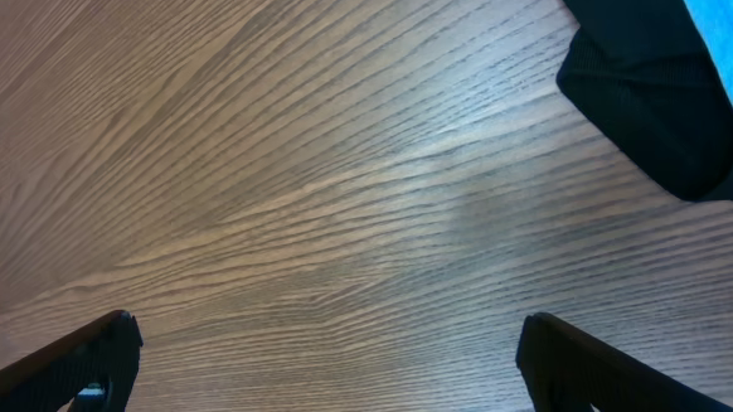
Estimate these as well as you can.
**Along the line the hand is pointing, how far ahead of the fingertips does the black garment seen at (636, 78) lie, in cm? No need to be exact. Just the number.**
11

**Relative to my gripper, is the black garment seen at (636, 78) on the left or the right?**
right

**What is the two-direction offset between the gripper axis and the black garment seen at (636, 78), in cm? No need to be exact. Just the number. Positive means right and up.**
(13, 4)

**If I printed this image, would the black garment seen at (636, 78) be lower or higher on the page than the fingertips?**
higher

